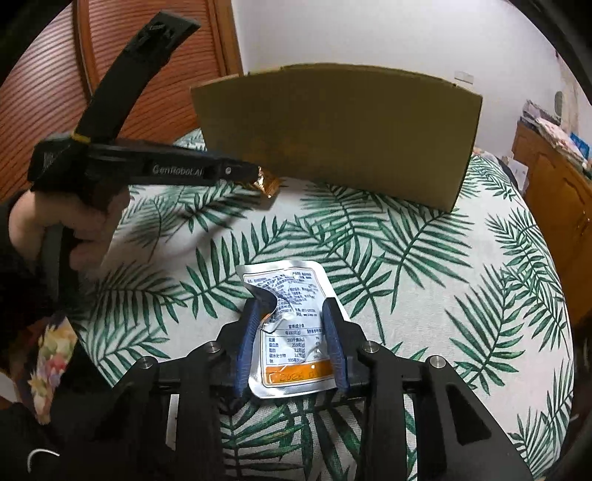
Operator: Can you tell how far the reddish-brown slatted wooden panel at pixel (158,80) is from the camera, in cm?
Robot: around 61.5 cm
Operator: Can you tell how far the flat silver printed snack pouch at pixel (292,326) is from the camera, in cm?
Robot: around 11.8 cm
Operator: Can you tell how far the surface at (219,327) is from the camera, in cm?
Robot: around 13.6 cm
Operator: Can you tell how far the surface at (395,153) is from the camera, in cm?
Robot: around 17.5 cm
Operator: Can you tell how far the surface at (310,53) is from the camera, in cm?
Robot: around 138.5 cm
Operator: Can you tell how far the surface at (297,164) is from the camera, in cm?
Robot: around 23.4 cm
